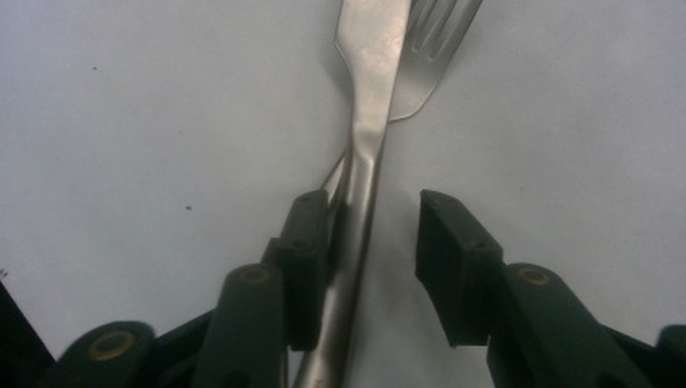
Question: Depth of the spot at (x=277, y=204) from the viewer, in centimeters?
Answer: The camera is 11.8 centimeters from the spot at (x=277, y=204).

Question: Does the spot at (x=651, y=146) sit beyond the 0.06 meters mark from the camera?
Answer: Yes

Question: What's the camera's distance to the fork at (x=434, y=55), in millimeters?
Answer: 117 millimeters or so.

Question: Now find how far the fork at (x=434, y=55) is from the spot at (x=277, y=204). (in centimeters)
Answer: I'd say 7.2 centimeters.

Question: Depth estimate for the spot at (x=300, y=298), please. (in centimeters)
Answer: 7.0 centimeters, roughly.

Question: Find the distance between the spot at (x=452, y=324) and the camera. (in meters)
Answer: Approximately 0.074 meters.

